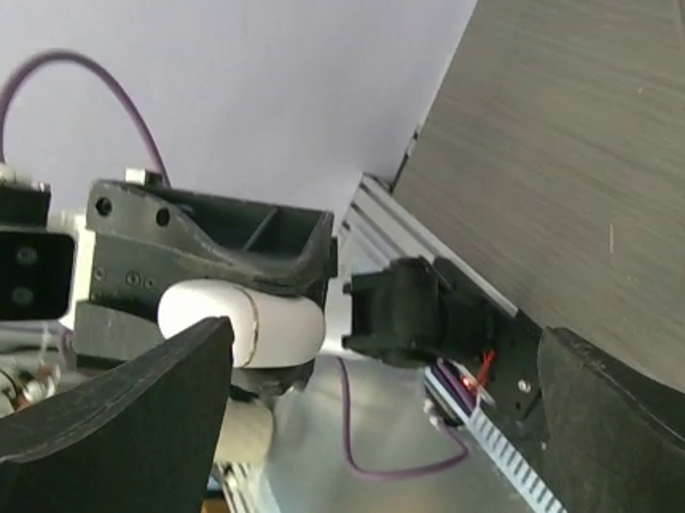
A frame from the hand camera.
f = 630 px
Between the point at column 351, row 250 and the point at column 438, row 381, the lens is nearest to the point at column 438, row 381.
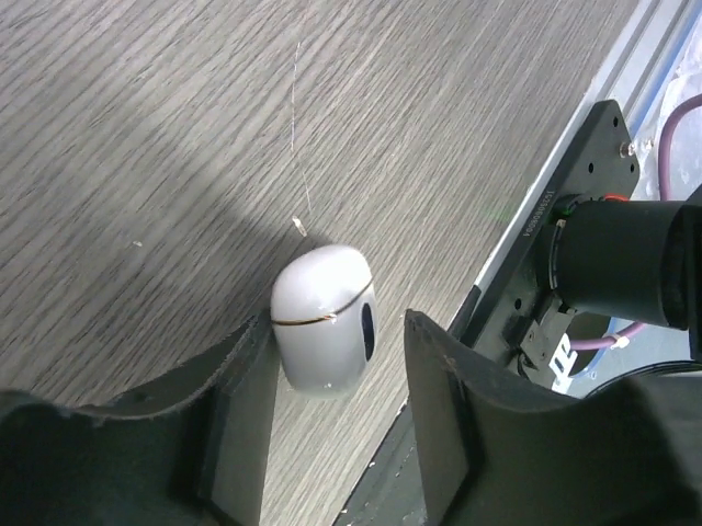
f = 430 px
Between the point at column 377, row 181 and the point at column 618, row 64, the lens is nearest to the point at column 377, row 181.
